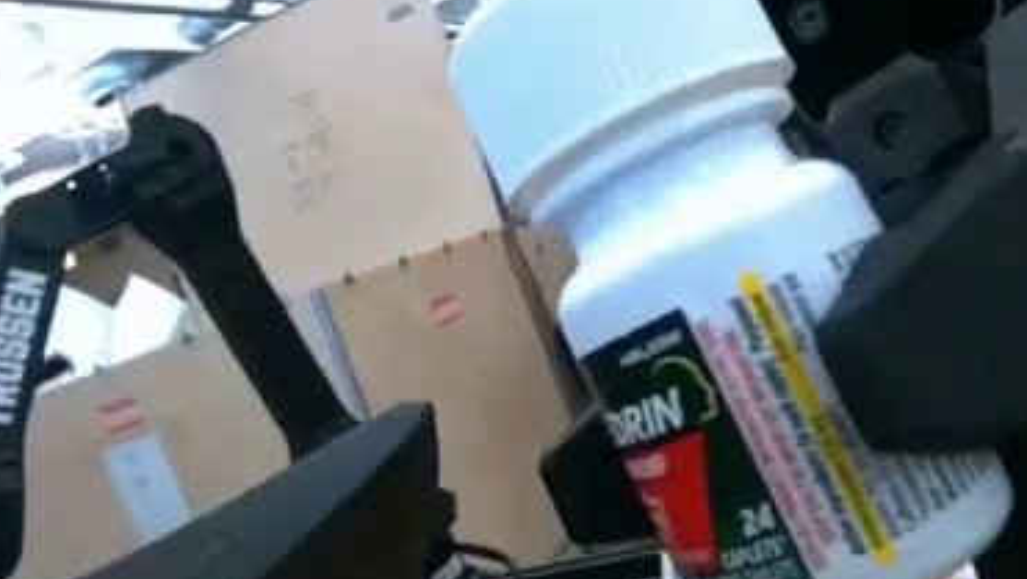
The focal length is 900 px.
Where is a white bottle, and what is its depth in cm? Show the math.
Pixel: (618, 65)
Edges: (577, 352), (869, 206)
Apparent span = √((869 − 577)² + (352 − 206)²) = 326 px
Real span ≈ 3.4 cm
Depth = focal length × real span ÷ apparent span = 900 × 3.4 ÷ 326 = 9.4 cm
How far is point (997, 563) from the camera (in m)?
0.093
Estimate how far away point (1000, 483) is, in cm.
8.9
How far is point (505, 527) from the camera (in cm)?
252.5
